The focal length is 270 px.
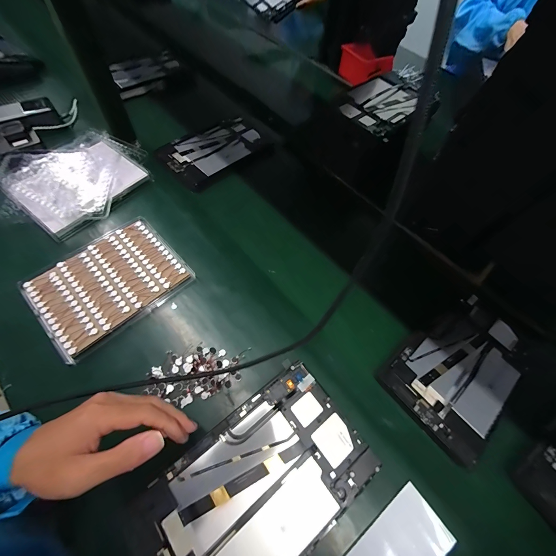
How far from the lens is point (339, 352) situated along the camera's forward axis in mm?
412

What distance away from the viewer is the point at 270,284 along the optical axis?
1.573 feet

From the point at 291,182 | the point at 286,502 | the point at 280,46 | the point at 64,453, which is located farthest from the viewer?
the point at 280,46

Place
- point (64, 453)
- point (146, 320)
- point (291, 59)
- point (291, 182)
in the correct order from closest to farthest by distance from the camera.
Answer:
point (64, 453)
point (146, 320)
point (291, 182)
point (291, 59)

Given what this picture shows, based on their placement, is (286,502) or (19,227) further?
(19,227)

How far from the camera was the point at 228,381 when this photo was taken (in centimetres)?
38.2

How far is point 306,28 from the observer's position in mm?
1292

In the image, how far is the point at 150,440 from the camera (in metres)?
0.23

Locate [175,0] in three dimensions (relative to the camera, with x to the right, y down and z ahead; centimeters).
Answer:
(-44.7, -121.0, 116.1)

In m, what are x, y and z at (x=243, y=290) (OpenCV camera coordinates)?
(-0.060, 0.022, 0.459)

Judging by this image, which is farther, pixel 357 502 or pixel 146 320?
pixel 146 320

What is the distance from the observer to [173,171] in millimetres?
577

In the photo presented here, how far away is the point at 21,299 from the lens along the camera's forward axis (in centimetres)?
42.1

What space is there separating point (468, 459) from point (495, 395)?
4.26 inches

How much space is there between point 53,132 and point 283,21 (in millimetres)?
1193

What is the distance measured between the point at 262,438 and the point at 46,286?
0.40 meters

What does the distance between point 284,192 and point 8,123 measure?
23.71 inches

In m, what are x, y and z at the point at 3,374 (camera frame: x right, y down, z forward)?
(-0.374, 0.132, 0.363)

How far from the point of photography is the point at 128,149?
1.872ft

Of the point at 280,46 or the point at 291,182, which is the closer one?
the point at 291,182

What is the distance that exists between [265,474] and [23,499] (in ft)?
0.75

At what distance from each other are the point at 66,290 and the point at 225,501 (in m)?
0.37

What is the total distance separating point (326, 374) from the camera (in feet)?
1.28
